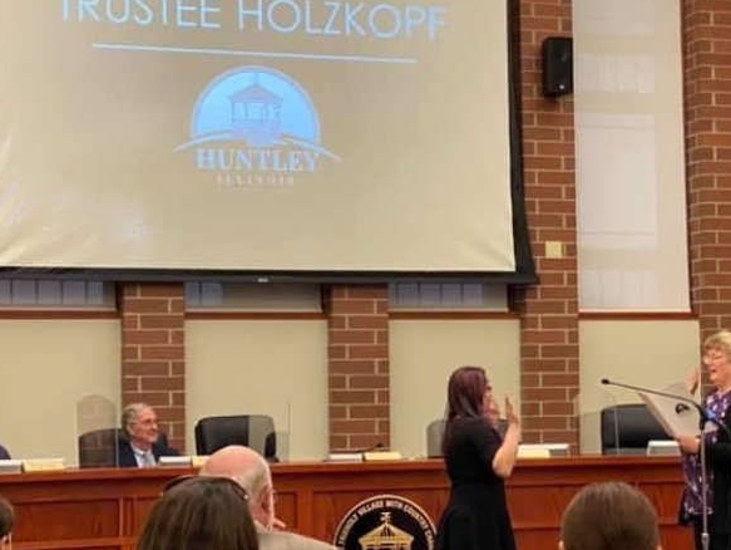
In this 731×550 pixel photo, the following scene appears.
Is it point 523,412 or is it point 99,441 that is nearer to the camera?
point 99,441

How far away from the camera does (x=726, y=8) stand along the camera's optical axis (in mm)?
10231

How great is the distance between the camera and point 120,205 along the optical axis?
29.3ft

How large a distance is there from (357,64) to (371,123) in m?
0.38

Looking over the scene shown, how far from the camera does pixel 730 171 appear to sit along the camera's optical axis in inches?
399

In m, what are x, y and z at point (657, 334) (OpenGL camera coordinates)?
(1.96, -0.40, -10.09)

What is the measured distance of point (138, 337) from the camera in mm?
9018

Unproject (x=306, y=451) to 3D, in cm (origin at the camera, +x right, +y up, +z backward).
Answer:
(-36, -109, -938)

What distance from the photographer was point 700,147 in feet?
33.2

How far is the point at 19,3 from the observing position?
8.84 metres

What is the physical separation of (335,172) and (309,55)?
732 mm

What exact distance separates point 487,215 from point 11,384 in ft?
10.1

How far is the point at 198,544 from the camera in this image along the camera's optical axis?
2252mm

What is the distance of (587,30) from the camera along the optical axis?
10.1m

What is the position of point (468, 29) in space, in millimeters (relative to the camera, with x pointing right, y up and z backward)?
(651, 1551, -9595)

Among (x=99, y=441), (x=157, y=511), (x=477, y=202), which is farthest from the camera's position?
(x=477, y=202)

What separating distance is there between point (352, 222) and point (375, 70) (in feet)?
3.14

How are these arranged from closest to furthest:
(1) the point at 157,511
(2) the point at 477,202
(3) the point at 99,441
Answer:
1. (1) the point at 157,511
2. (3) the point at 99,441
3. (2) the point at 477,202

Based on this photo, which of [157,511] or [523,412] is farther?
[523,412]

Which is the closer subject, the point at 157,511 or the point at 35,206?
the point at 157,511

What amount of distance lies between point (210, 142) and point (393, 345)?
68.0 inches

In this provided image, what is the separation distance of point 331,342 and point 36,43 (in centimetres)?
249

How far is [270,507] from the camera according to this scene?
3.45 meters
